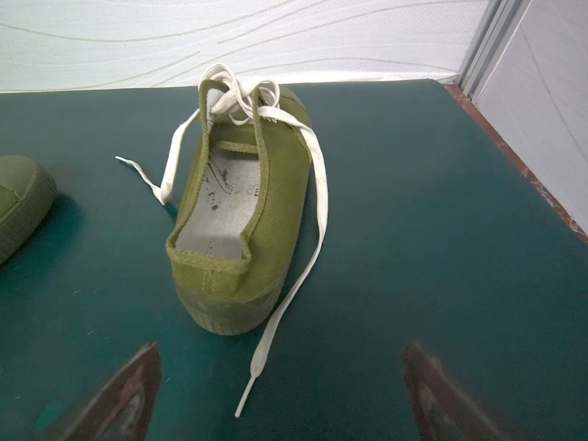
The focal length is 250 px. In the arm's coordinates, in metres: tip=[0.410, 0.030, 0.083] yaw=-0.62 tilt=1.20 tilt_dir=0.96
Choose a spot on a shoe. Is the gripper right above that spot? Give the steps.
Shoe: at (254, 229)
Going straight down, the gripper lands at: (284, 396)
Error right in the image ~ -0.019 m
Error up in the image ~ 0.073 m
Image right, in the arm's axes = (cos(yaw), sin(yaw)) = (cos(-0.62), sin(-0.62)) = (0.814, -0.581)
Image up, in the arm's axes = (-sin(yaw), cos(yaw)) = (0.581, 0.814)
Move = error right * image right + error up * image up = -0.019 * (0.814, -0.581) + 0.073 * (0.581, 0.814) = (0.027, 0.070) m
Goal = tip + move = (0.410, 0.030) + (0.027, 0.070) = (0.437, 0.100) m
Length of the move = sqrt(0.027**2 + 0.070**2) = 0.075 m
Lined up (within 0.02 m)? 0.075 >= 0.02, so no
